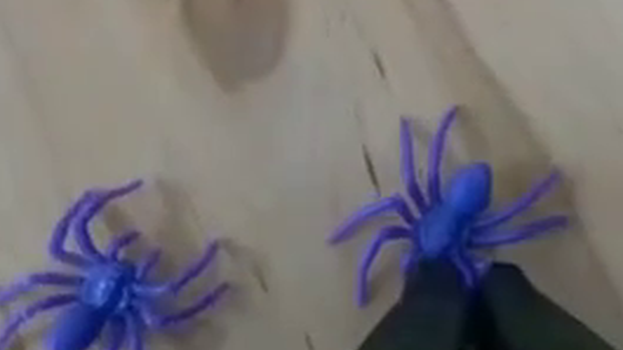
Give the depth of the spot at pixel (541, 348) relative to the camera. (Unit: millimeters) 76 millimeters from the camera.
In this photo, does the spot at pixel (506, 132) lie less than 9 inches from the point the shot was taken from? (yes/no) yes
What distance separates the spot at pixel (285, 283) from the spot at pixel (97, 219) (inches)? Roughly 1.0 inches in a straight line.
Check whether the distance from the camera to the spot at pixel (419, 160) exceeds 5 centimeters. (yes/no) yes
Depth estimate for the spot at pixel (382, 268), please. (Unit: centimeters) The camera is 9.5 centimeters from the spot at pixel (382, 268).
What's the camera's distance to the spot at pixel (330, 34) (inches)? That's 4.0 inches.
